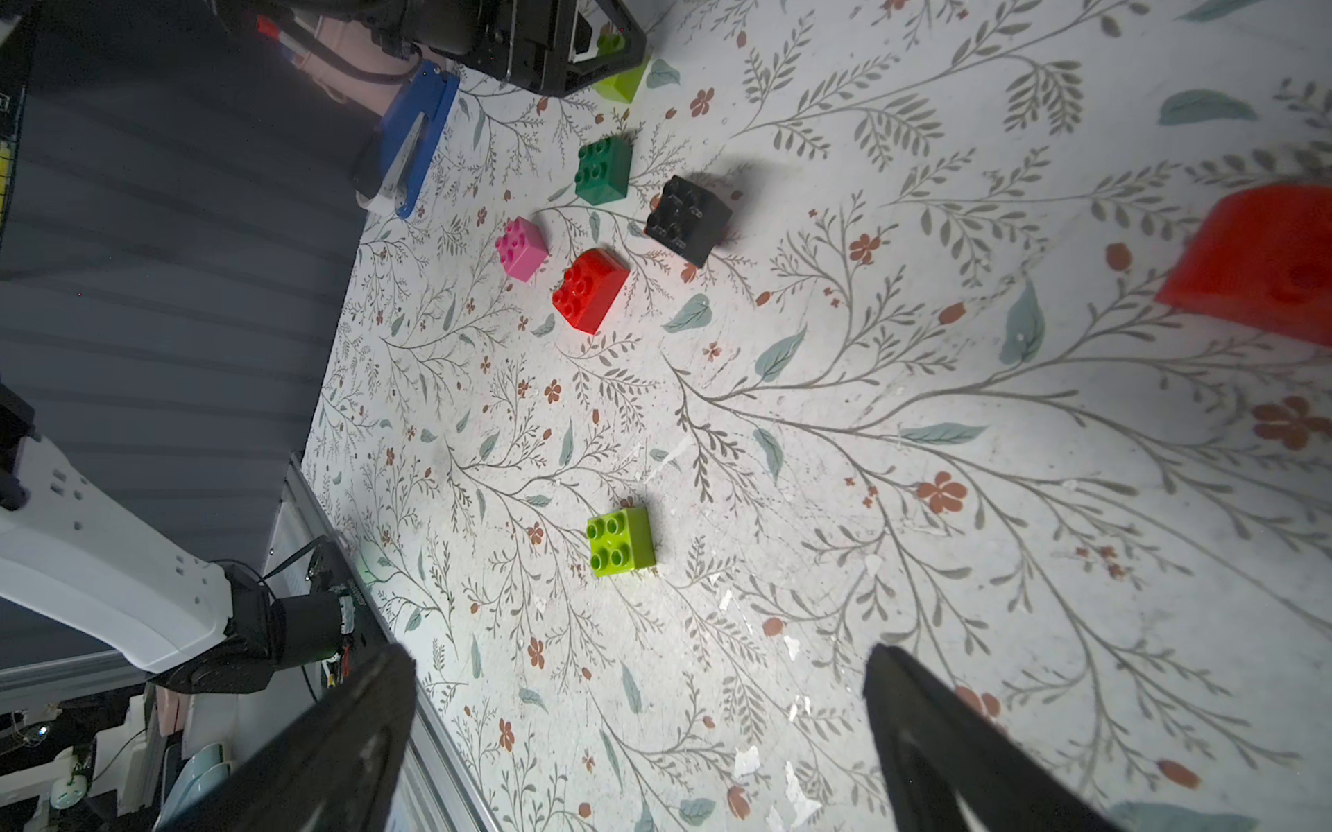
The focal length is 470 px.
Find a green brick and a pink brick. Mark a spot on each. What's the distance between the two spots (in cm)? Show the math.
Green brick: pixel (621, 530), depth ≈ 26.3 cm
Pink brick: pixel (520, 247), depth ≈ 35.9 cm
Difference in the image plane ≈ 19.7 cm
Depth difference = 35.9 − 26.3 = 9.6 cm
Total distance = √(difference in the image plane² + depth difference²) = √(19.7² + 9.6²) = 21.9 cm
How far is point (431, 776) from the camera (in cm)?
37.7
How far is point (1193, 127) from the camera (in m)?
0.157
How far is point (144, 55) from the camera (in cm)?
46.6
